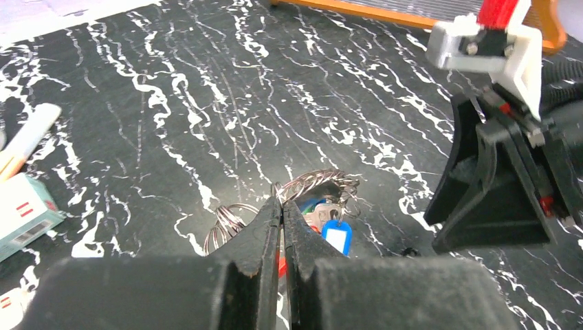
- For this image, is the camera closer to point (546, 24) or not, when compared with point (159, 65)? (yes/no)
- no
- Camera-to-point (104, 119) range? Answer in a sentence.
- Along the camera's viewing axis, point (104, 119) is 0.370 meters out.
- Distance of point (572, 164) from the lens? Answer in a sentence.
- Point (572, 164) is at a depth of 0.180 meters.
- How far are point (16, 157) and point (562, 313) from each other? Answer in a sentence.
- Going straight from point (16, 157) to point (562, 313) covers 0.603 meters.
- How far is point (562, 313) from me, looking through this camera? Answer in a sentence.
- The z-distance from the camera to point (562, 313) is 0.305 meters.
